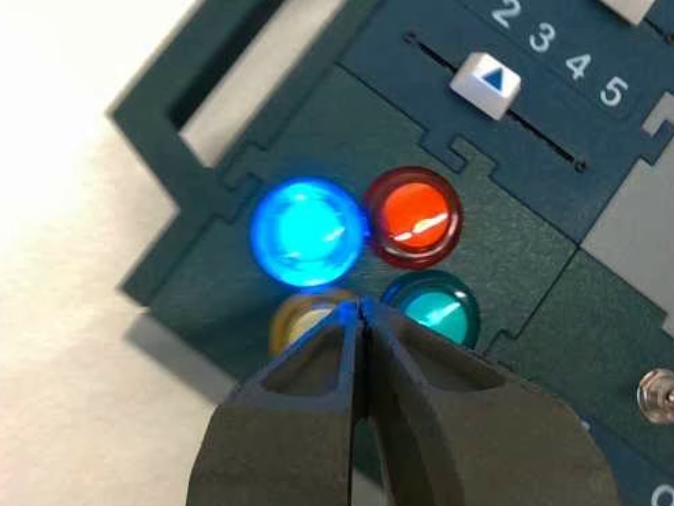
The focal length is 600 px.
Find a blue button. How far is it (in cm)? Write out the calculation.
Position in the image: (308, 226)
Edge pixels: (257, 207), (357, 257)
Size in pixels = √((357 − 257)² + (257 − 207)²) = 112 px
Physical size ≈ 3.5 cm
Distance = focal length × physical size ÷ size in pixels = 600 × 3.5 ÷ 112 = 18.8 cm
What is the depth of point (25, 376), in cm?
26.7
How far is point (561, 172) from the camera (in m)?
0.200
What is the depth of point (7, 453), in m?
0.264
